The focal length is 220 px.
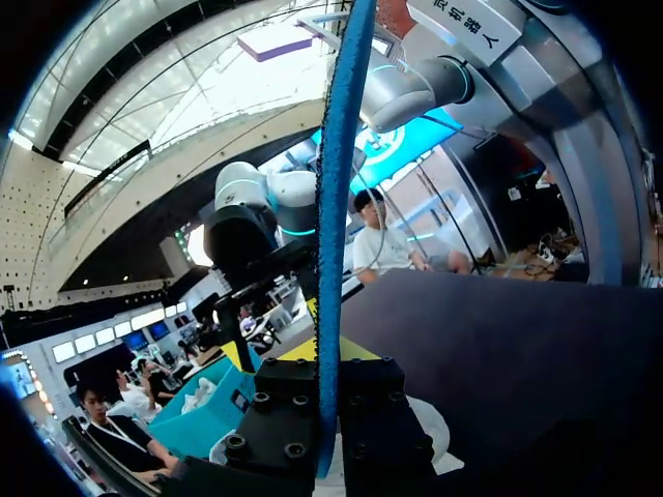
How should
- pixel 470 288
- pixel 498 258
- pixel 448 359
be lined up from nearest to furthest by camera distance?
pixel 448 359, pixel 470 288, pixel 498 258

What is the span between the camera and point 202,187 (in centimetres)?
527.5

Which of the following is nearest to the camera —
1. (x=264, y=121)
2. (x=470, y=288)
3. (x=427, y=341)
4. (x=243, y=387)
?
(x=427, y=341)

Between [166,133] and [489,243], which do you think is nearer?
[489,243]

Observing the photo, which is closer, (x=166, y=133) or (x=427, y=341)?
(x=427, y=341)

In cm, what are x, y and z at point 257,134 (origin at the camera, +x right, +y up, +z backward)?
(-190.0, 314.4, -493.6)

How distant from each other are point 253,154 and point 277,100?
166.8 centimetres

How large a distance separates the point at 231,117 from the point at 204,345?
17.923 ft

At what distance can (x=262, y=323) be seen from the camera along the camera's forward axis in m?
2.098

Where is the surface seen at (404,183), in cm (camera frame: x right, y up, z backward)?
(135.1, 126.0, -366.1)

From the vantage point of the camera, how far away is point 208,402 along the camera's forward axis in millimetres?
317

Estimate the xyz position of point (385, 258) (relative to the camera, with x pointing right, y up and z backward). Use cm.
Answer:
(35.7, -3.1, -136.4)

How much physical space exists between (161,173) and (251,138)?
2.647 metres

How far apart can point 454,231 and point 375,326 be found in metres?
1.618

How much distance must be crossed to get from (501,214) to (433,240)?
30.83 inches

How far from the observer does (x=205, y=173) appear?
5.125 metres

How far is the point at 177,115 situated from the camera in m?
3.577

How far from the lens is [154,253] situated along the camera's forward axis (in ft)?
16.982

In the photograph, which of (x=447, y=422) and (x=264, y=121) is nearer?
(x=447, y=422)

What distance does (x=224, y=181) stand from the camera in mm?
334

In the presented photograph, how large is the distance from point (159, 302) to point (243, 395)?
7.318 m

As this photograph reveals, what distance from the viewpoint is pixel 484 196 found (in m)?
1.392

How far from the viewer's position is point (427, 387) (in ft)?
0.864
